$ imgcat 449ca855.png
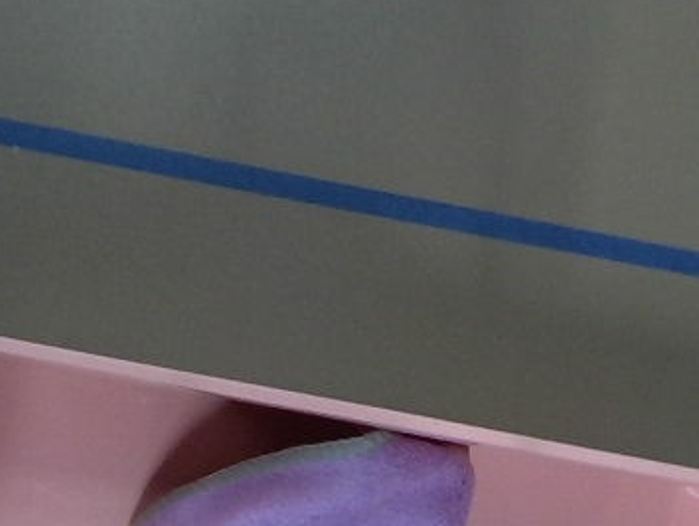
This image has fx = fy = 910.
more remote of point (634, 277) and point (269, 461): Point (634, 277).
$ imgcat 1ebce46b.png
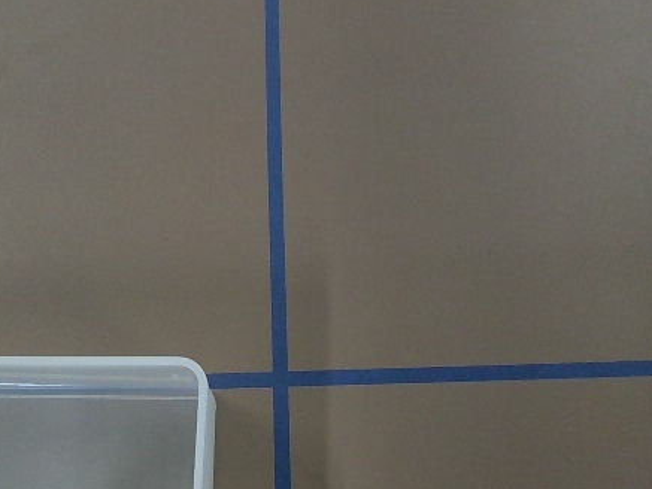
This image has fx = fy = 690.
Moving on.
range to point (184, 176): 0.476 m.
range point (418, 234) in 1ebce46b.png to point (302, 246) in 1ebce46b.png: 0.079 m.
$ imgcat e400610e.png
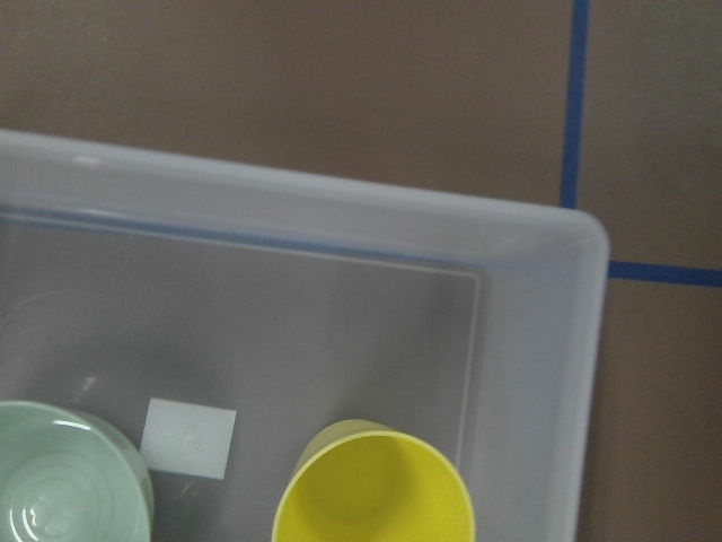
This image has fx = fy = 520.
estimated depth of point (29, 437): 0.259 m.
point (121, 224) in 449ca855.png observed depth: 0.345 m.
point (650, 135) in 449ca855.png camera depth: 0.383 m.
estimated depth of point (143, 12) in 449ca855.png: 0.351 m.
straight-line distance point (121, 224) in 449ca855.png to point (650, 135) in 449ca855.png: 0.214 m.
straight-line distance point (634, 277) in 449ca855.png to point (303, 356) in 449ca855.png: 0.138 m.
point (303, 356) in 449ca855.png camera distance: 0.353 m.
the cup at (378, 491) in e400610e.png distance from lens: 0.269 m.
